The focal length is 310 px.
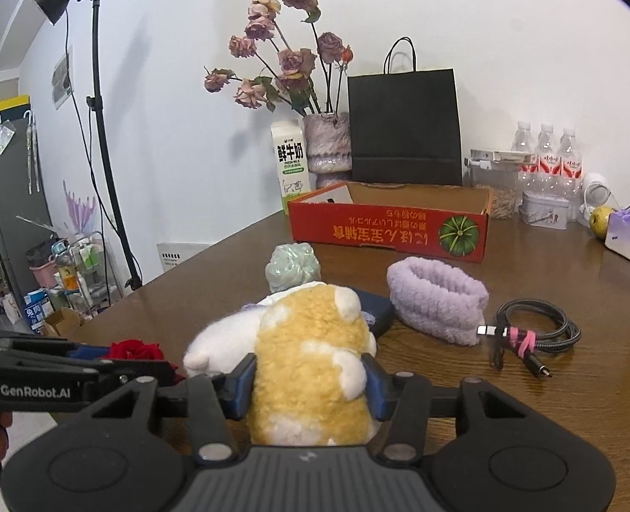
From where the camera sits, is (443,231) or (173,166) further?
(173,166)

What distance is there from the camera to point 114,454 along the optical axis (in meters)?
0.04

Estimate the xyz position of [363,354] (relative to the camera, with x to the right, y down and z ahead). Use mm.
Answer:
(19, 38, 118)

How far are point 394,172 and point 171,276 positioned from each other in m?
0.51

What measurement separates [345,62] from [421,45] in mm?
273

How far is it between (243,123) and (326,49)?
0.44 m

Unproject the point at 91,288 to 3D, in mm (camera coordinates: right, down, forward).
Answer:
(-1277, 154, 1456)

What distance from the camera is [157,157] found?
1124 mm

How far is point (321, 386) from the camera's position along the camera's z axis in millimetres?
99

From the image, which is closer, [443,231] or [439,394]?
[439,394]

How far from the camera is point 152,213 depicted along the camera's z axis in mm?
1251

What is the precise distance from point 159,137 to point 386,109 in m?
0.90

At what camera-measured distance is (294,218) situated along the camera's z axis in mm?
539

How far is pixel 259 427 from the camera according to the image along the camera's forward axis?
0.322ft

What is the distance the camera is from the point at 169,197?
1.17 m

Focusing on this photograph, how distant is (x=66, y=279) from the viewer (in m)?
1.44

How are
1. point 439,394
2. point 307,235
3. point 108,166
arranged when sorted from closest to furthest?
point 439,394, point 307,235, point 108,166

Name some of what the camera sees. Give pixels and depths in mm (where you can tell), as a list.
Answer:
- coiled cable (541,339)
- plush toy (308,362): 105 mm
- purple headband (437,305): 237 mm
